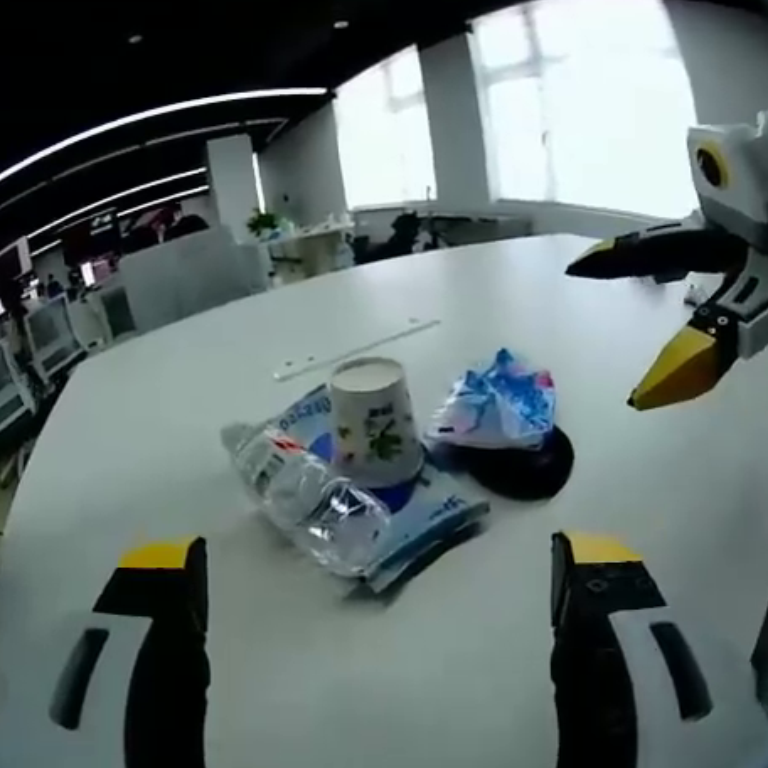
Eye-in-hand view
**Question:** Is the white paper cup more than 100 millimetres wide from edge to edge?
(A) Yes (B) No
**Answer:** B

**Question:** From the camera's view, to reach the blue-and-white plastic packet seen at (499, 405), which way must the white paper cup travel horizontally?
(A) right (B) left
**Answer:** A

